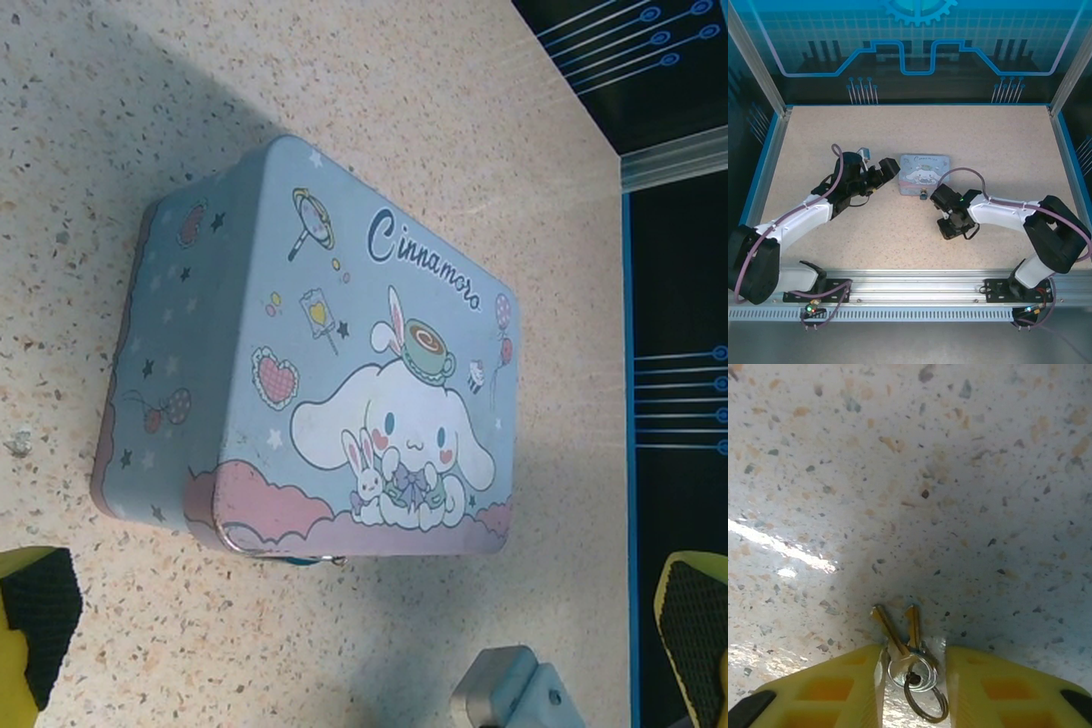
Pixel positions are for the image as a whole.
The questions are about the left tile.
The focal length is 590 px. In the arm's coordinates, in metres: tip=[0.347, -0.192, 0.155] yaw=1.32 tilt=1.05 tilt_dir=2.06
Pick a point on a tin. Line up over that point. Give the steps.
Tin: at (325, 349)
Going straight down, the gripper lands at: (1, 516)
Offset right in the picture ~ 0.064 m
Offset up in the picture ~ 0.053 m
Picture right, in the arm's axes = (cos(yaw), sin(yaw)) = (cos(1.32), sin(1.32)) = (0.248, 0.969)
Picture up, in the arm's axes = (-sin(yaw), cos(yaw)) = (-0.969, 0.248)
Move = offset right * picture right + offset up * picture up = 0.064 * (0.248, 0.969) + 0.053 * (-0.969, 0.248) = (-0.035, 0.075) m
New position = tip + move = (0.347, -0.192) + (-0.035, 0.075) = (0.312, -0.117) m
Distance to move = sqrt((-0.035)**2 + 0.075**2) = 0.083 m
Lined up already (within 0.02 m)? 0.083 >= 0.02, so no
